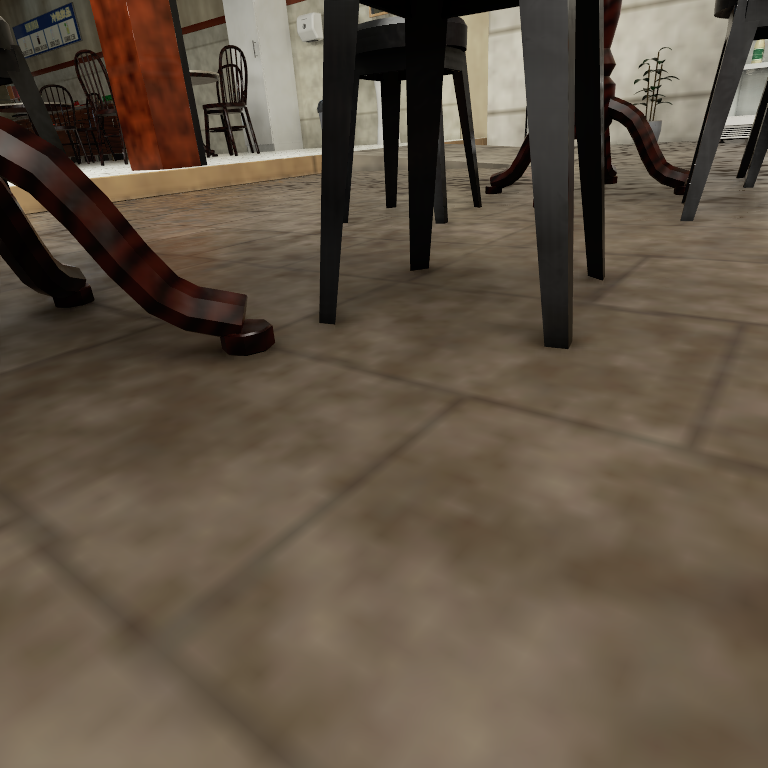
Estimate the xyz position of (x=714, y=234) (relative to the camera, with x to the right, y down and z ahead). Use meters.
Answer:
(0.622, -0.281, 1.005)

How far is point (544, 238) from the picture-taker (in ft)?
1.713

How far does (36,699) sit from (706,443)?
0.413m

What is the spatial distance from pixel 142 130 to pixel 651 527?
3.229 meters

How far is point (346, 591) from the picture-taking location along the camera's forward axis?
10.78 inches

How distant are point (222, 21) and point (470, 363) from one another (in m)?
8.011

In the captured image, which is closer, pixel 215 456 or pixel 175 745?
pixel 175 745

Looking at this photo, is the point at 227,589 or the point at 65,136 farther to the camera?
the point at 65,136

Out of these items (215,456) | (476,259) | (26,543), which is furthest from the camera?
(476,259)

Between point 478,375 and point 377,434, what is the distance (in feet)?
0.447

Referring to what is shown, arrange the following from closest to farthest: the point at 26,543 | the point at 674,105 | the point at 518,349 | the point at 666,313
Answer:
the point at 26,543 < the point at 518,349 < the point at 666,313 < the point at 674,105

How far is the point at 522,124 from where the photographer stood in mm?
5052

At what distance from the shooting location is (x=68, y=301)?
825 millimetres

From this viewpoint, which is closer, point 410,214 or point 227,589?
point 227,589

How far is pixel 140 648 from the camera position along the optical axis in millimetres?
251

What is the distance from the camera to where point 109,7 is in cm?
261.7

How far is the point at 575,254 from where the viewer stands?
3.054ft

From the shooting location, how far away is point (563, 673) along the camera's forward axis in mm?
225

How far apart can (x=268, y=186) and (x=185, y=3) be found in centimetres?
606.5

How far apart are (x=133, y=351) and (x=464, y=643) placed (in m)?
0.530

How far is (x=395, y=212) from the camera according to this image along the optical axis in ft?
5.200

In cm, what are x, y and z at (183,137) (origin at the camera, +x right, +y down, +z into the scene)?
(-108.6, -133.5, 289.5)

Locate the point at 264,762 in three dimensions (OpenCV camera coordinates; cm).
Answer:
(-4.5, 14.2, 20.1)
